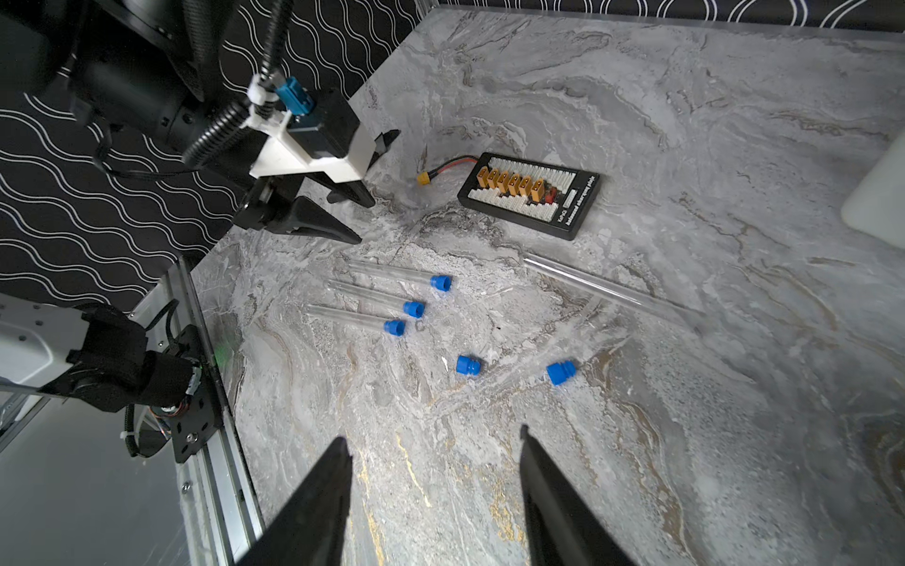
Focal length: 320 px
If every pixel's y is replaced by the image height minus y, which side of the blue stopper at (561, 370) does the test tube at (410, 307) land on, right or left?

Left.

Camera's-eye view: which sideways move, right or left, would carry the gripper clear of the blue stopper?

Left.

